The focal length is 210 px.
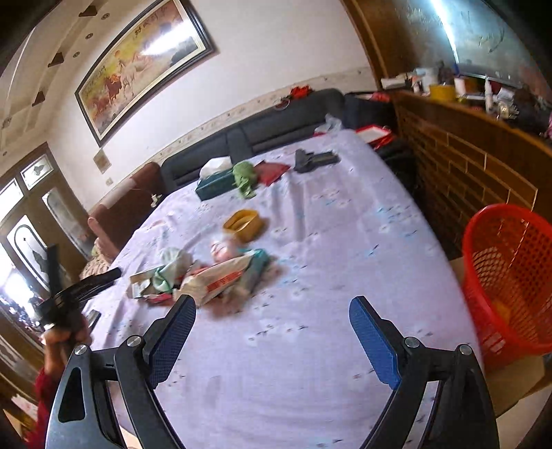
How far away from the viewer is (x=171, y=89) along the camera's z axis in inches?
56.89

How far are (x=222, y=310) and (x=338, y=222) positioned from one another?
219mm

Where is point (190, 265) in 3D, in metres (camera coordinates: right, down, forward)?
(-0.143, 0.047, 0.348)

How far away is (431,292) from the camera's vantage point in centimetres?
17.4

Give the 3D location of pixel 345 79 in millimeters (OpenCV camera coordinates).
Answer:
(576, -1254, 1257)

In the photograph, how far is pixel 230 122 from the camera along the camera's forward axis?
1.641 metres

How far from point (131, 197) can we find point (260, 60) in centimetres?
162.4

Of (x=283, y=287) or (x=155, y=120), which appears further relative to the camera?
(x=155, y=120)

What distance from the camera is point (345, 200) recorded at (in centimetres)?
35.9

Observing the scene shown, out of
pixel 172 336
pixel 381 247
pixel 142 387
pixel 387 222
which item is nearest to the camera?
pixel 142 387

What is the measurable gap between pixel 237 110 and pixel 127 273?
161.1cm

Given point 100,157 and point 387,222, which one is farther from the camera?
point 100,157

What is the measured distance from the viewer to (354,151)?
48.5 centimetres

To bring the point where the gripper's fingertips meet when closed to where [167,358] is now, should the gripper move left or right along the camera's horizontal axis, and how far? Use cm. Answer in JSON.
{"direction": "left", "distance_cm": 4.7}

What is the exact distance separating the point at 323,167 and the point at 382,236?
28.8cm

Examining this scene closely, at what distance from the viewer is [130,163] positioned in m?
2.003

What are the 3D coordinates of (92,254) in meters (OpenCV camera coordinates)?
(-2.464, 0.216, 2.124)

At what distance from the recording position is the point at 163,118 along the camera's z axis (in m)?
1.645

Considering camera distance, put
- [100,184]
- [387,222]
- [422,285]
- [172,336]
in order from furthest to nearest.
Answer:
1. [100,184]
2. [387,222]
3. [422,285]
4. [172,336]

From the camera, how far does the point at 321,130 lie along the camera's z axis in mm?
1258

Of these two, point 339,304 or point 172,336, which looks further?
point 339,304

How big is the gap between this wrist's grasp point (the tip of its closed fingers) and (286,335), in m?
0.114

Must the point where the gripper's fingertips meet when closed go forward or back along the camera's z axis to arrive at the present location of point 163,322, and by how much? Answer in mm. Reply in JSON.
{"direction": "back", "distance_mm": 45}

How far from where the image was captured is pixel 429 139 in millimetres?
617

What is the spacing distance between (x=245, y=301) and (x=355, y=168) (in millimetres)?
354

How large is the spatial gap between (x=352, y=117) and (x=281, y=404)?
4.566 feet

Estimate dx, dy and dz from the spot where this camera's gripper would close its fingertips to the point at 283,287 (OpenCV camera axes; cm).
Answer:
(1.4, 2.7, 14.2)
